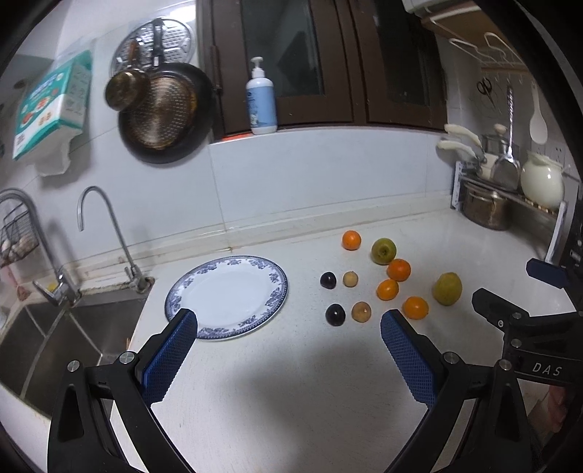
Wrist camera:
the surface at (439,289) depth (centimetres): 28.0
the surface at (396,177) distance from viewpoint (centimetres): 54.0
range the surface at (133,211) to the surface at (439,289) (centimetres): 63.9
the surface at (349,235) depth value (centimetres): 44.6
